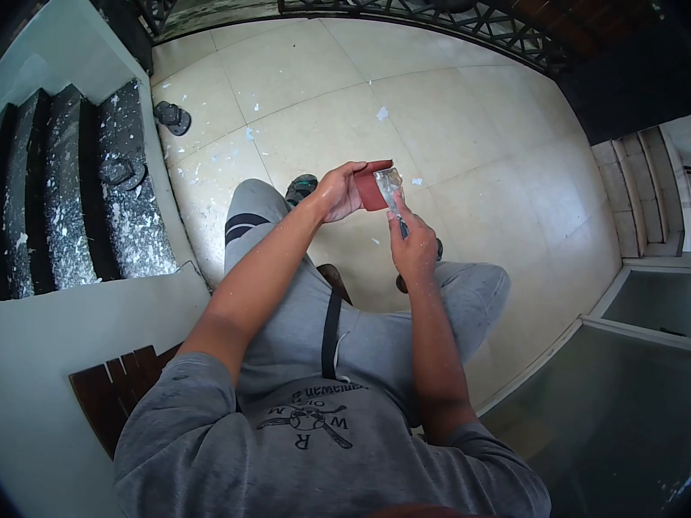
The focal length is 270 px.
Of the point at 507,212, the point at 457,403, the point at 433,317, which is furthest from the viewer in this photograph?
the point at 507,212

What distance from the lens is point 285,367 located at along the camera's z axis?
44.5 cm

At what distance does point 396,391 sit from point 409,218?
0.330m

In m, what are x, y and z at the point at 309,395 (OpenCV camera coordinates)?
(-0.055, 0.209, 0.368)

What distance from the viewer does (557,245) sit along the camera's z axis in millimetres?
1222

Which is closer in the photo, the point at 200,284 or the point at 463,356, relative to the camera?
the point at 463,356

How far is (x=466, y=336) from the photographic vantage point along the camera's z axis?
1.575 feet

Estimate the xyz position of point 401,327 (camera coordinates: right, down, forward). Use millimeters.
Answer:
(108, 133, 498)

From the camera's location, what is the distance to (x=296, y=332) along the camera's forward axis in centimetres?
46.0

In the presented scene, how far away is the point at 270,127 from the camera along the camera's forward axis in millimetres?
1033

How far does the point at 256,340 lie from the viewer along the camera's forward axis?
44.6cm

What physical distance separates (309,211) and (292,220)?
3.3 centimetres

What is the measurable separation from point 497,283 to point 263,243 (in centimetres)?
46.9

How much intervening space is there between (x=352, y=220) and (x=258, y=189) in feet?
2.108

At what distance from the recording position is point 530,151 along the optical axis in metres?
1.226

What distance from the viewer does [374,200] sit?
0.505m

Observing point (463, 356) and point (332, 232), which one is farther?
point (332, 232)

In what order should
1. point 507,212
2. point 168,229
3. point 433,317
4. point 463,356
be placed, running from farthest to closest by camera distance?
point 507,212, point 168,229, point 463,356, point 433,317

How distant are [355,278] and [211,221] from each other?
0.646m

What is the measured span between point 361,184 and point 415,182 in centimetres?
68.6

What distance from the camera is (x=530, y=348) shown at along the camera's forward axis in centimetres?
115.7

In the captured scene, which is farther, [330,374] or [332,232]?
[332,232]

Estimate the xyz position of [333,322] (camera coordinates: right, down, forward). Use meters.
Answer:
(-0.022, 0.115, 0.472)
